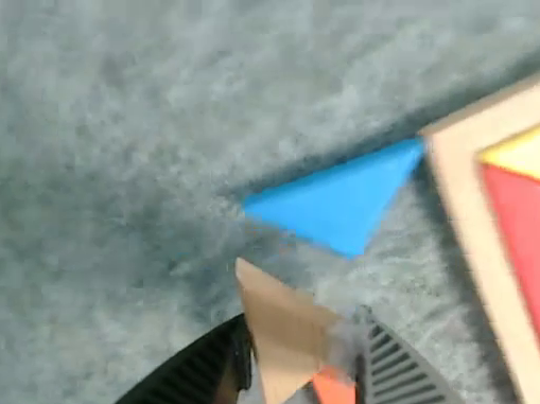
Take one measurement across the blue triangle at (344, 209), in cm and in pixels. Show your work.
True span ≈ 2.4 cm
Edges: (330, 168), (360, 252)
Span in pixels = √((360 - 330)² + (252 - 168)²) = 89 px
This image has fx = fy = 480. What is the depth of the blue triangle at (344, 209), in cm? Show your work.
Distance = focal length · true span / span in pixels = 480 · 2.4 / 89 = 12.9 cm
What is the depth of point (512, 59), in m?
0.11
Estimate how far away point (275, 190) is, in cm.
12.1
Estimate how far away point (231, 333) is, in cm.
11.9
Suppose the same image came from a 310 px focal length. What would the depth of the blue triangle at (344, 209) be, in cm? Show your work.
Distance = focal length · true span / span in pixels = 310 · 2.4 / 89 = 8.4 cm
